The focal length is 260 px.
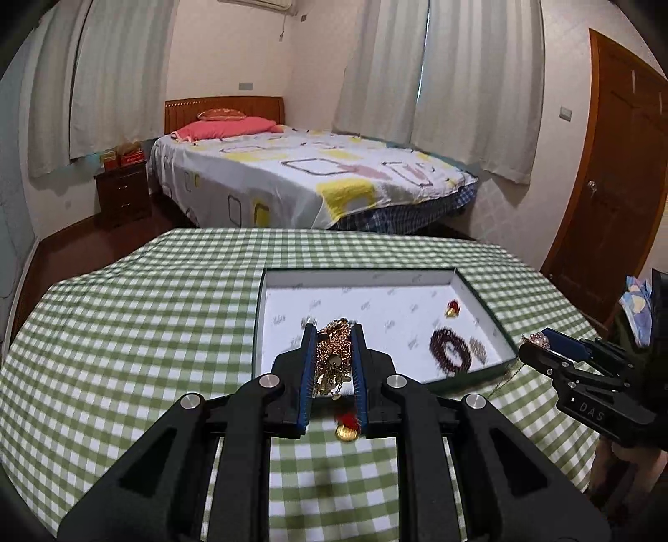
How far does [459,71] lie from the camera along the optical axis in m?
1.22

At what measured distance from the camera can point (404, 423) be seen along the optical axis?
0.06 meters

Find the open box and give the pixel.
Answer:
(261, 317)

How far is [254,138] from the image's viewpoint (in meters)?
1.63

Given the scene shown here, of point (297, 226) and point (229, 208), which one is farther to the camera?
point (229, 208)

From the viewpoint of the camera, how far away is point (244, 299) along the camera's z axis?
0.36 m

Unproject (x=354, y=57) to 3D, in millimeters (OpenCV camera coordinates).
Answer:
(167, -1821, 1652)

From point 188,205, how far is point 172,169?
357 millimetres

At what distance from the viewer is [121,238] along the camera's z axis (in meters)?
1.38

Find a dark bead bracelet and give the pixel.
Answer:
(451, 348)

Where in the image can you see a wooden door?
(618, 167)

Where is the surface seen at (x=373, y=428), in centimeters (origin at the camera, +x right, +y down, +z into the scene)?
(1.1, 4.4, 6.0)

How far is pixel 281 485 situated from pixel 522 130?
6.259 ft

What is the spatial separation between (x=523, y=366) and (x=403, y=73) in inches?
80.08

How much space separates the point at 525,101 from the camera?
1017 millimetres

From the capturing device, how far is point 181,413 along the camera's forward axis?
0.05 metres

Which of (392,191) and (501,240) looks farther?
(501,240)

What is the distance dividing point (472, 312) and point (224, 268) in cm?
43.3

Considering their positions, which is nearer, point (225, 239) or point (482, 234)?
point (225, 239)

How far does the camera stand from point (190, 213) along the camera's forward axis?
1261 millimetres
